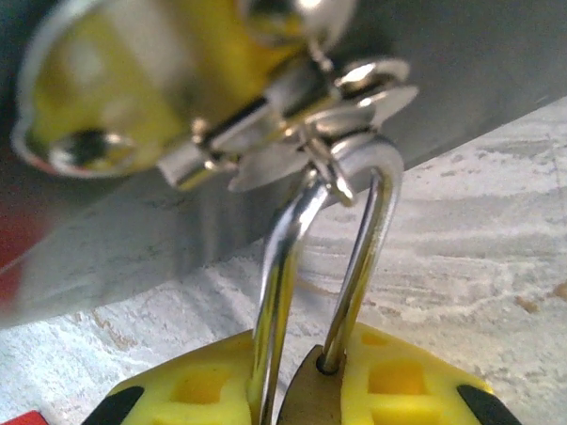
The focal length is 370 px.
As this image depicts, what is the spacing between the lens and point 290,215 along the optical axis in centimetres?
5.6

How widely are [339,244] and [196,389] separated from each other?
54 millimetres

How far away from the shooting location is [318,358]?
0.08 metres

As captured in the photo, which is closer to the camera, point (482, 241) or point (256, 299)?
point (482, 241)

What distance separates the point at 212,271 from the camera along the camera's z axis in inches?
5.12

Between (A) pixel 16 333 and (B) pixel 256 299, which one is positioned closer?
(B) pixel 256 299

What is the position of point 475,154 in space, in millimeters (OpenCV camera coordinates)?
(46, -14, 86)

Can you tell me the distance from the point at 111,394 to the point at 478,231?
8.3 cm

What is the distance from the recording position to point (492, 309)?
85 millimetres

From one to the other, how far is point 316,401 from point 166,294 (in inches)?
3.55

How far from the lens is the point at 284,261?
0.187ft

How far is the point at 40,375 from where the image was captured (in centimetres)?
19.2

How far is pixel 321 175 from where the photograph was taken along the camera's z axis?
5.5 cm

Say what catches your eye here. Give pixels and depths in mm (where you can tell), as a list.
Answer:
- padlock [310, 409]: 66 mm
- small metal hasp [338, 169]: 54 mm
- silver shackle [278, 273]

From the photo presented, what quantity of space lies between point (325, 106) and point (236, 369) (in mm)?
50

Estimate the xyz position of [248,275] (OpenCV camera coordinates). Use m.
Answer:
(-0.011, 0.020, 0.122)

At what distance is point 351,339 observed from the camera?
8.0cm

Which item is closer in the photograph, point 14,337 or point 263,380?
point 263,380
